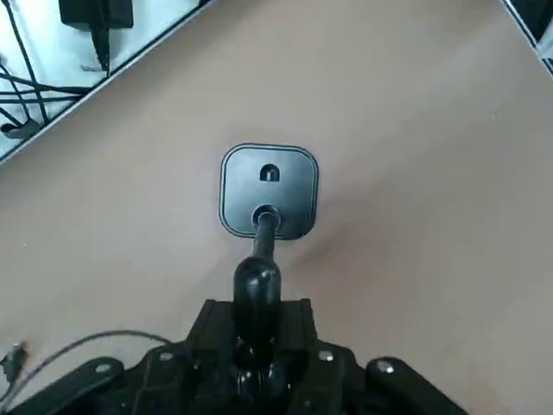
Say whether the point at (159, 138) is located less than 200 millimeters from the camera that shot this.
A. No
B. Yes
Answer: A. No
Work out how far the point at (516, 356) is from the camera's viewpoint.
A. 107 millimeters
B. 467 millimeters
C. 977 millimeters
D. 223 millimeters
Answer: B. 467 millimeters
Give me the range from the camera to the point at (52, 187).
A. 220 millimeters
B. 441 millimeters
C. 886 millimeters
D. 1779 millimeters
Answer: B. 441 millimeters
how far is the point at (302, 187) from the point at (327, 188) in real life
A. 39 millimeters
B. 84 millimeters
Answer: A. 39 millimeters
